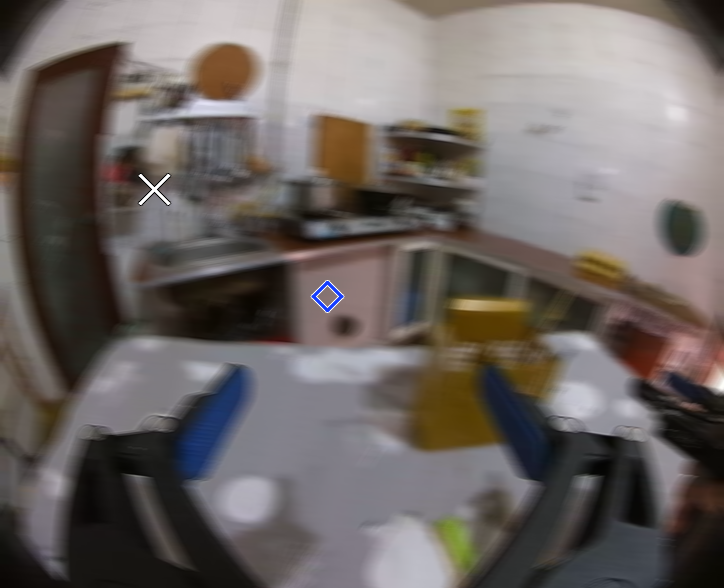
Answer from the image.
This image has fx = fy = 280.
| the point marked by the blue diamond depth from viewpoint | 1258 mm |
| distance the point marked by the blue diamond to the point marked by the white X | 1023 mm |
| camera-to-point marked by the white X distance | 1014 mm |
